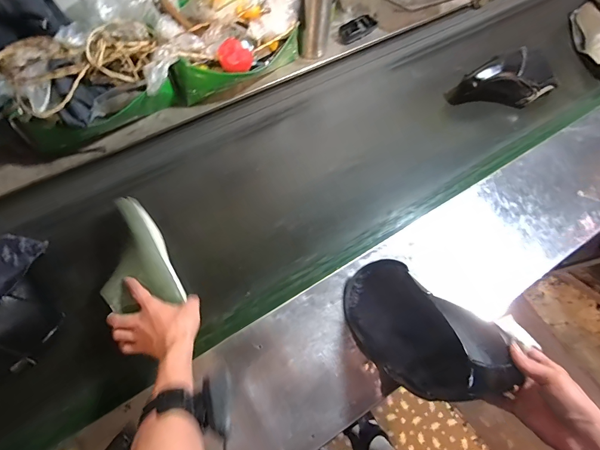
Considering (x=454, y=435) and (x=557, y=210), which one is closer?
(x=557, y=210)

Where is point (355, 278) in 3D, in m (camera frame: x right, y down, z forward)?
(0.103, 0.099, 0.631)

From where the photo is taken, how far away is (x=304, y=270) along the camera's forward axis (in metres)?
0.67

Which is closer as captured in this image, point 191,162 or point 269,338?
point 269,338

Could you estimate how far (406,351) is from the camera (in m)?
0.53

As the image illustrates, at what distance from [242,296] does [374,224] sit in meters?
0.32

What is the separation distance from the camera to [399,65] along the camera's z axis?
101.2cm

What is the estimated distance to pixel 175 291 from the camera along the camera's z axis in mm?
558

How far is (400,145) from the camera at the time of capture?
3.040 feet

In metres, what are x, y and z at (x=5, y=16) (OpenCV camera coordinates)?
(-0.508, -0.360, 0.586)

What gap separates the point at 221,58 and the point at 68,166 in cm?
39.9

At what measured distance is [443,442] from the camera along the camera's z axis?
1242 millimetres

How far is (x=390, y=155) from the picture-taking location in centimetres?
90.2

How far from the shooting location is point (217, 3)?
0.73m

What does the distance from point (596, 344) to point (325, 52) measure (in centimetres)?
151.7

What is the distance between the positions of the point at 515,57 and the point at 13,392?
4.622ft

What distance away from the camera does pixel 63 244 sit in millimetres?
647

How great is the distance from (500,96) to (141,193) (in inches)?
37.82

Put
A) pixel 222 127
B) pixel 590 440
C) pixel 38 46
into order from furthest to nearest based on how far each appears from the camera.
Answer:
pixel 222 127, pixel 38 46, pixel 590 440

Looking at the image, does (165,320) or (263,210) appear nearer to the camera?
(165,320)

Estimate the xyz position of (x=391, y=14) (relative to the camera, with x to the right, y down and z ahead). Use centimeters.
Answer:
(26.8, -61.9, 99.6)

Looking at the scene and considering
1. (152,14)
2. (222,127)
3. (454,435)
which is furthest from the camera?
(454,435)

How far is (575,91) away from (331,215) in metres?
0.91
